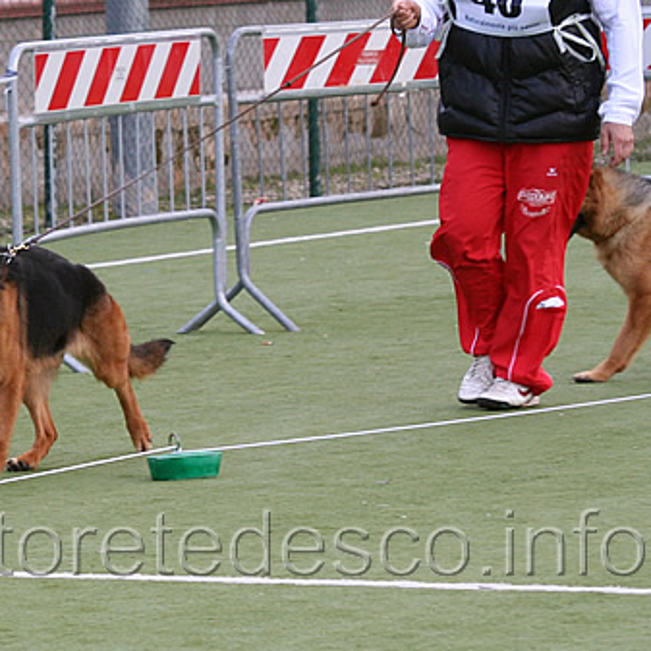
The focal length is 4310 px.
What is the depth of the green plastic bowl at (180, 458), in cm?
1375.0
